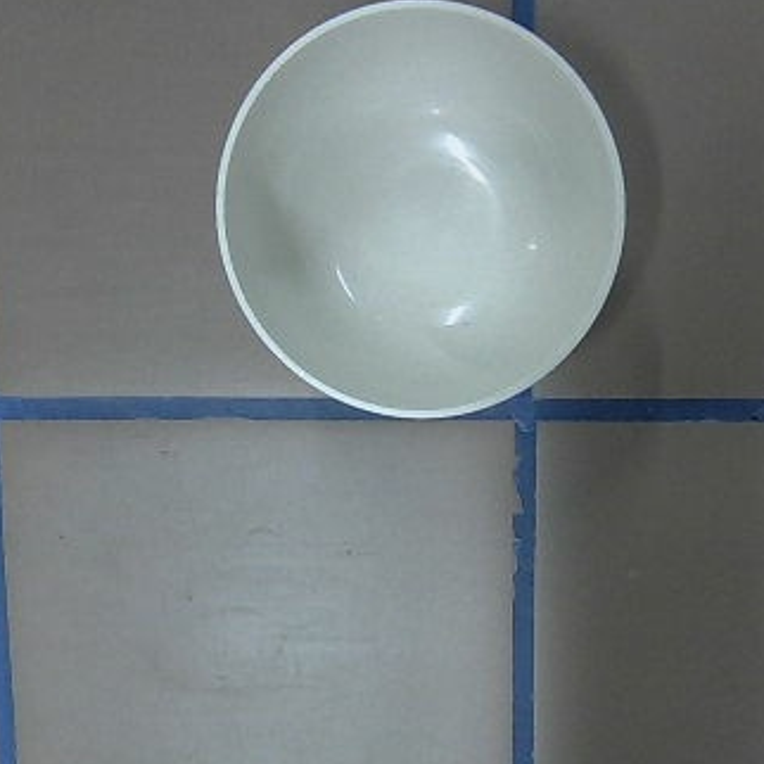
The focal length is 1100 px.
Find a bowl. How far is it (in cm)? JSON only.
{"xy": [421, 205], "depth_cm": 47.1}
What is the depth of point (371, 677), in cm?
50.4
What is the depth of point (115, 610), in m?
0.50
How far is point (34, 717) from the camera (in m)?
0.51
